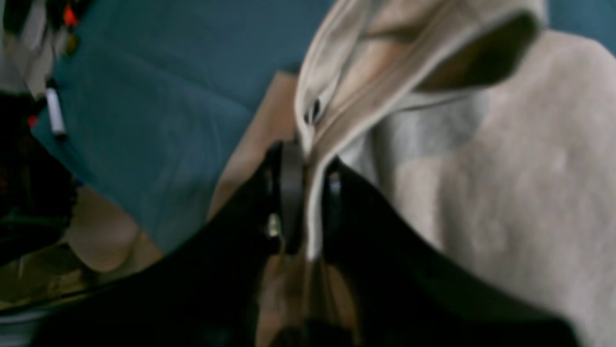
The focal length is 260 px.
[request] What's the camera's distance to the spot at x=216, y=115 (mm)? Roughly is fine. Reply in plain English.
[reply] It's 225 mm away.
[request] Camera distance of the spot at x=198, y=101 (mm)? Roughly is fine. Reply in plain English.
[reply] Maybe 236 mm.
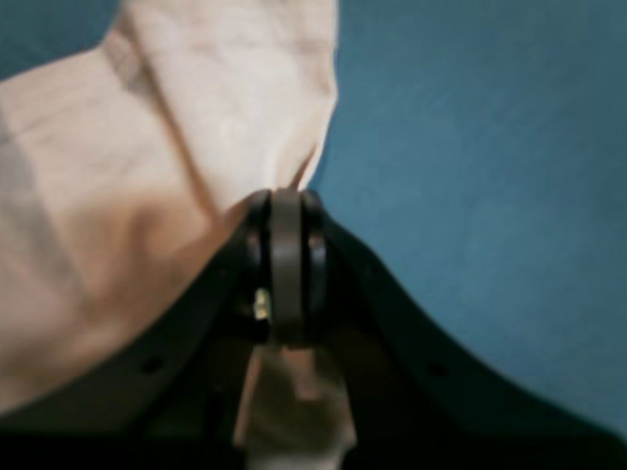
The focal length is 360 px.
[request] What's the camera's distance to the spot at x=201, y=343 (mm)? Roughly is fine. Reply in plain English.
[reply] It's 62 mm away.
[request] Camera distance of the spot at x=172, y=367 (mm)? Roughly is fine. Reply in plain English.
[reply] Maybe 56 mm.
